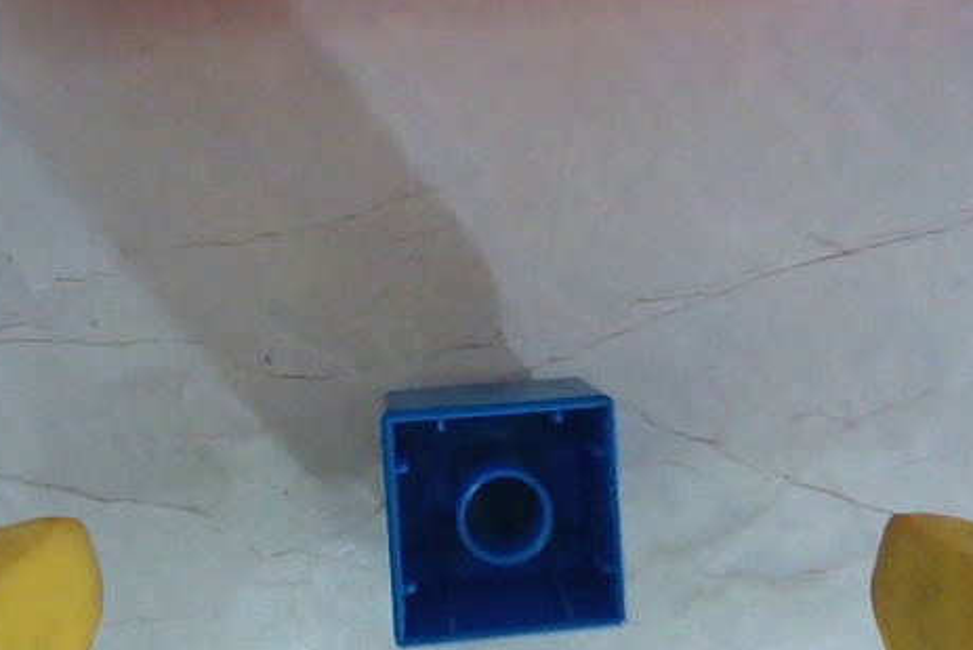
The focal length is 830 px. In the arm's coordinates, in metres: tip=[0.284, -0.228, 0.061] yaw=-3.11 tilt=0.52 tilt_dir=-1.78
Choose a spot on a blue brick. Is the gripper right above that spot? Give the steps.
Blue brick: at (503, 512)
Going straight down, the gripper lands at: (462, 514)
Gap right in the picture ≈ 0.006 m
Gap up in the picture ≈ -0.001 m
Picture right, in the arm's axes = (cos(yaw), sin(yaw)) = (cos(-3.11), sin(-3.11)) = (-1.000, -0.032)
Picture up, in the arm's axes = (-sin(yaw), cos(yaw)) = (0.032, -1.000)
Move = gap right × picture right + gap up × picture up = 0.006 × (-1.000, -0.032) + (-0.001) × (0.032, -1.000) = (-0.006, 0.001) m
Goal = tip + move = (0.284, -0.228) + (-0.006, 0.001) = (0.278, -0.227) m
Distance to move = √((-0.006)² + 0.001²) = 0.006 m
Lined up (within 0.02 m)? 0.006 < 0.02, so yes
